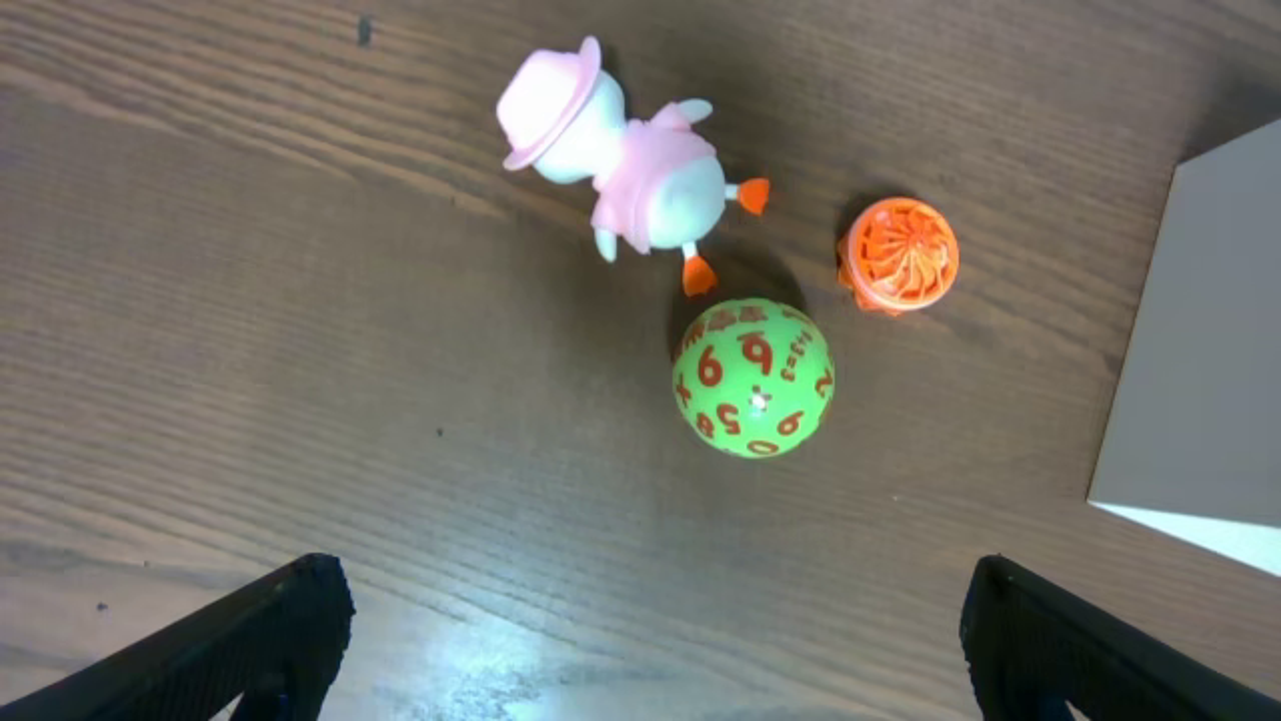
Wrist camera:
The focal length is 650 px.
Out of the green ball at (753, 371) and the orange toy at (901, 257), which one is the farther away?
Depth comparison of the green ball at (753, 371) and the orange toy at (901, 257): the farther is the orange toy.
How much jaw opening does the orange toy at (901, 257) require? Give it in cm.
The orange toy at (901, 257) is approximately 5.4 centimetres in width.
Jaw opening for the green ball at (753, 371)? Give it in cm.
The green ball at (753, 371) is roughly 6.3 centimetres across.
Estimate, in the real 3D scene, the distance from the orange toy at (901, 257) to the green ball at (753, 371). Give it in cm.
The distance of the orange toy at (901, 257) from the green ball at (753, 371) is about 10.6 centimetres.
